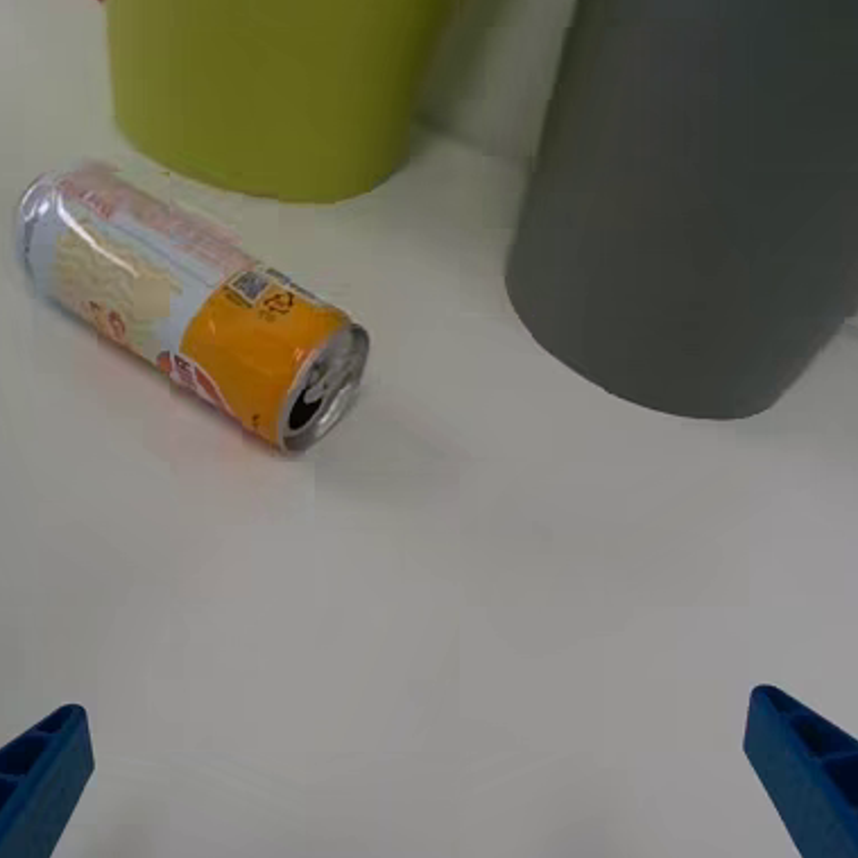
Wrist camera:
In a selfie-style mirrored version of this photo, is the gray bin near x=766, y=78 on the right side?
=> No.
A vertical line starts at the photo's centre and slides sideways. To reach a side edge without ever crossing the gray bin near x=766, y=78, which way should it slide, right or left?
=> Left.
